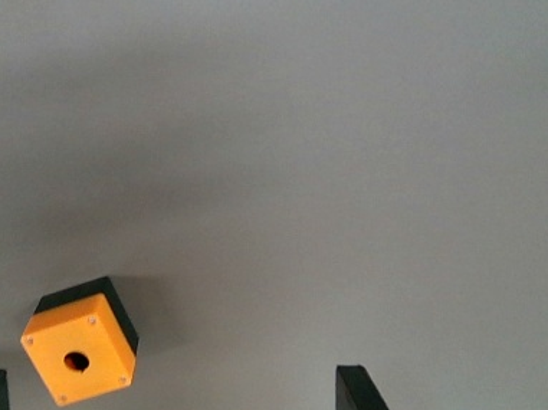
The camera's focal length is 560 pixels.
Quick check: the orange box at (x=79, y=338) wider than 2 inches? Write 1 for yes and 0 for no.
1
